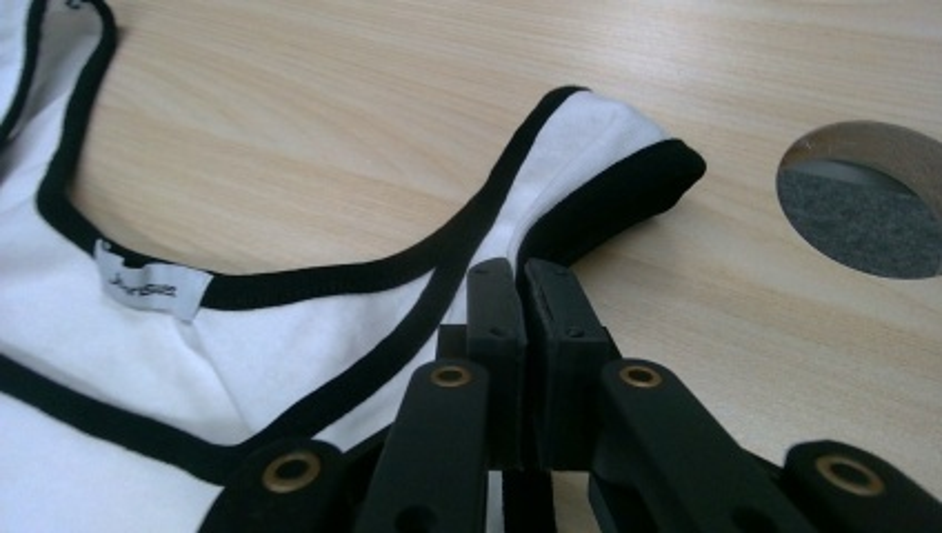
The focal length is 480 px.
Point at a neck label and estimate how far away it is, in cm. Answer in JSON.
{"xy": [149, 280], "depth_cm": 15.1}
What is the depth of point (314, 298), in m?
0.128
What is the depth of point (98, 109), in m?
0.192
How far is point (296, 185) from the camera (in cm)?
16.2
